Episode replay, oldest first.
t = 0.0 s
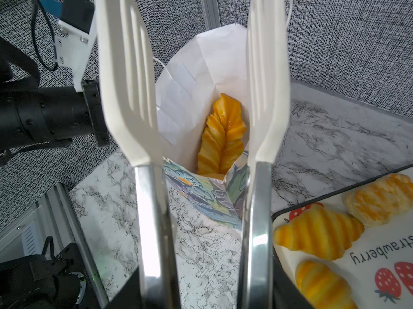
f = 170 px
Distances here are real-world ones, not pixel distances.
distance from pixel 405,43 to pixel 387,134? 18.0cm
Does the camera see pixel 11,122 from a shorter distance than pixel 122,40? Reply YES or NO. NO
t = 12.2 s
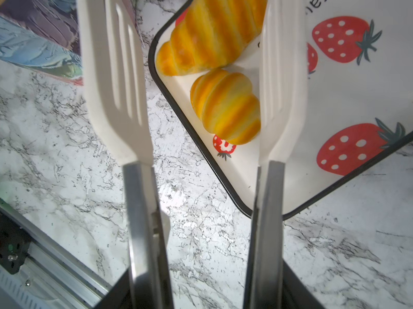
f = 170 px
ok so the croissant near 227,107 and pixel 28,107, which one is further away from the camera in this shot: Pixel 28,107
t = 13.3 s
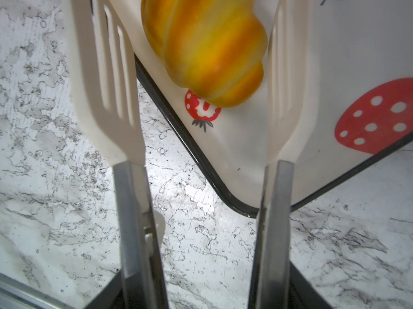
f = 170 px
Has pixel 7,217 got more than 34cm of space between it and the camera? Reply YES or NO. NO
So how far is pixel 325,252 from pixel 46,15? 30.8cm
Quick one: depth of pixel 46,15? 14.1cm
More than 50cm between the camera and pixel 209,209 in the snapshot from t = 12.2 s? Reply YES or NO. NO
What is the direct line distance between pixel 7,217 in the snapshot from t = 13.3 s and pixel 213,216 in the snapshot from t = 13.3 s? 21.8cm
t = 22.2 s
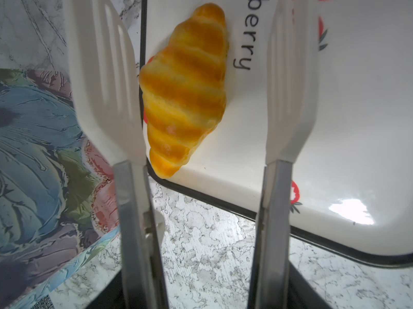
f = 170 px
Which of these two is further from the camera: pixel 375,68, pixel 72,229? Pixel 72,229
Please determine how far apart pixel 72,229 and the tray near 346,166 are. 23.1cm
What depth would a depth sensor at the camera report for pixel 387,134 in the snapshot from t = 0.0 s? 38.6cm
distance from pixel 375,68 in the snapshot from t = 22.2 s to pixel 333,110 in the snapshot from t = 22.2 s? 3.4cm
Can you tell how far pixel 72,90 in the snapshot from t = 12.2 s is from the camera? 28.4cm
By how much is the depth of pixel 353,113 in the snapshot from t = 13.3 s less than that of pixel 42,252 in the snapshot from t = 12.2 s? 17.9cm
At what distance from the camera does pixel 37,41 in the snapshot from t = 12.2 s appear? 14.8cm
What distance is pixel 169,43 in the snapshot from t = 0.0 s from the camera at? 59.1cm
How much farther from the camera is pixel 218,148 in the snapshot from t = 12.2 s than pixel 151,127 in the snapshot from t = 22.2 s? 6.9cm
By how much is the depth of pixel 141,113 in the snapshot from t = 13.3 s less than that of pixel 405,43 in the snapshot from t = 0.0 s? 19.4cm
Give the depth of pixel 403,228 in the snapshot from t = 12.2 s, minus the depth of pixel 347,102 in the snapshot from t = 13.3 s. 4.8cm
